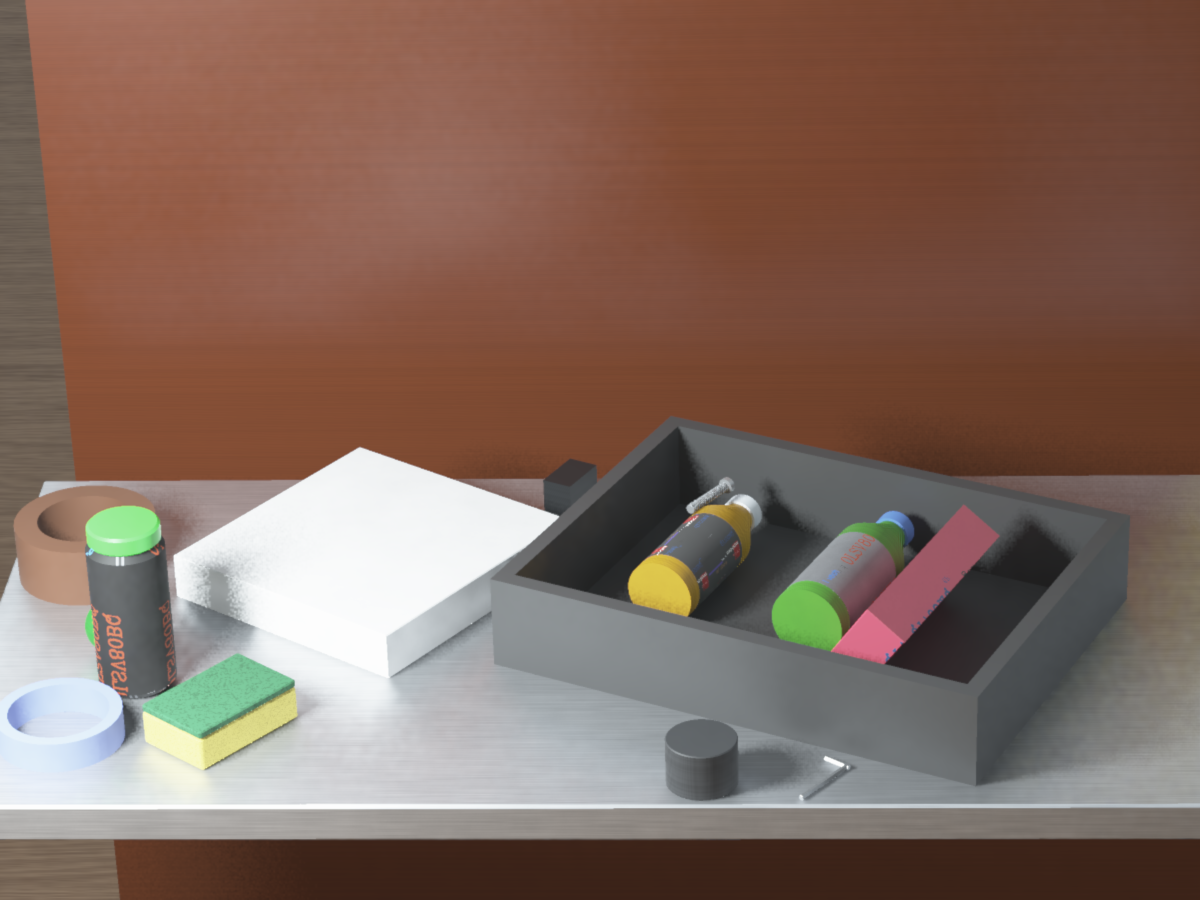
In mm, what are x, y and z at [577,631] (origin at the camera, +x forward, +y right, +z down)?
(2835, -17, 137)

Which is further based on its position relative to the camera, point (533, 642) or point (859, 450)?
point (859, 450)

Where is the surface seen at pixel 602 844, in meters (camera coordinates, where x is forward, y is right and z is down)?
(3.531, 0.002, 0.370)

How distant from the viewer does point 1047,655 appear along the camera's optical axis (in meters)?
2.803

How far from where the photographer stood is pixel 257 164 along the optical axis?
3.223 metres

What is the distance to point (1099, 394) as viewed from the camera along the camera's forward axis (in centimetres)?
329.1

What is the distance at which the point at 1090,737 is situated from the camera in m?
2.771

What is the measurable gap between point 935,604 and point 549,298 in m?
0.601

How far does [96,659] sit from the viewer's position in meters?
2.863

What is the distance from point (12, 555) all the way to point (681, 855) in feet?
3.921

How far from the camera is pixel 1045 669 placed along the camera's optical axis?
110.45 inches

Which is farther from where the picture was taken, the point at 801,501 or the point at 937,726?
the point at 801,501

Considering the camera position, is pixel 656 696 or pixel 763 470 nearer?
pixel 656 696

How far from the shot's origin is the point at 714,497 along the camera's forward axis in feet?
9.837

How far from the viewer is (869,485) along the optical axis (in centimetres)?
300.4

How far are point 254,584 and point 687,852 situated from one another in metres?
0.746

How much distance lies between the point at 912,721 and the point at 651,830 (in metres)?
0.204

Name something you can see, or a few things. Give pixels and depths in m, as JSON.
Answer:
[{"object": "bolt", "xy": [712, 494], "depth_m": 2.998}, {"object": "bottle", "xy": [843, 582], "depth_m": 2.865}]
